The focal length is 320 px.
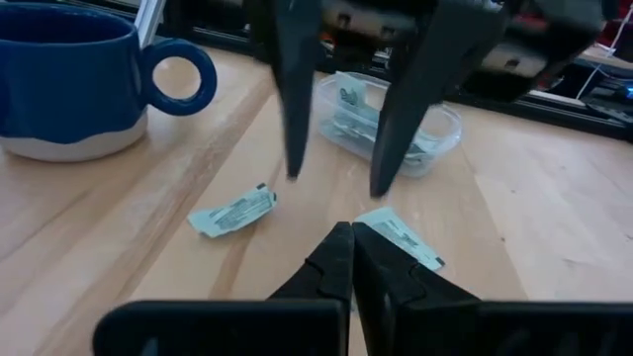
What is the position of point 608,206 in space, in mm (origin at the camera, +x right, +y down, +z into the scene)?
(299, 27, 326)

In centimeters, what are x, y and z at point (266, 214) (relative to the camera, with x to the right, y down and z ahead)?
(-3.7, 2.4, 23.0)

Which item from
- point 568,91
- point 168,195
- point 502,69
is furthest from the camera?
point 568,91

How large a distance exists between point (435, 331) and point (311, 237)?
6.91 inches

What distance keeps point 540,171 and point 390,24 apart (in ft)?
1.044

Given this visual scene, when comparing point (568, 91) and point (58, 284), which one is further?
point (568, 91)

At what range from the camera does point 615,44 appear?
183.8 centimetres

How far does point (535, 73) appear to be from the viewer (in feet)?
0.488

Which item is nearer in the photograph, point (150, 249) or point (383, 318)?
point (383, 318)

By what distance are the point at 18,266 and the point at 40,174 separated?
8.1 centimetres

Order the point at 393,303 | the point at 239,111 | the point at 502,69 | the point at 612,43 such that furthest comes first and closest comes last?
the point at 612,43
the point at 239,111
the point at 502,69
the point at 393,303

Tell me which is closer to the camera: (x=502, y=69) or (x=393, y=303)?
(x=393, y=303)

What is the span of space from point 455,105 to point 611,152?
0.222m

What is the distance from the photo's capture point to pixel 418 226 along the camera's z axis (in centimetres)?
24.8

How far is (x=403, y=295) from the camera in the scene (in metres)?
0.060

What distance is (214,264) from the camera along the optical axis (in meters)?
0.188

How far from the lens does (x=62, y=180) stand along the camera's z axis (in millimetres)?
219

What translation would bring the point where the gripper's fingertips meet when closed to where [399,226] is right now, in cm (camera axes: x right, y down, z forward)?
(5.1, 1.7, 13.4)

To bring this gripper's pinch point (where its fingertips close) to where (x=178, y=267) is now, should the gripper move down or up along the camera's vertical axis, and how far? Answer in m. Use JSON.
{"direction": "down", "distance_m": 0.032}

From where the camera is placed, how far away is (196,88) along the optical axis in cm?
37.4

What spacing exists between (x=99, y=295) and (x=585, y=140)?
1.967ft

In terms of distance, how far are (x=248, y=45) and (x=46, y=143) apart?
338 mm

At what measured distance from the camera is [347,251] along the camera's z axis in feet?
0.265

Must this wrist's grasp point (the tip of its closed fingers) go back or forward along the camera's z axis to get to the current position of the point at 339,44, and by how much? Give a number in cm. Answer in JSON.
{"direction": "forward", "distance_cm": 5.2}

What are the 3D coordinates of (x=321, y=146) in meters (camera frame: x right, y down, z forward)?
(0.004, -0.033, 0.319)

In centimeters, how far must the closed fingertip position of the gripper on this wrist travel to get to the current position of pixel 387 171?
2.7

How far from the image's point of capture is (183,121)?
1.014 ft
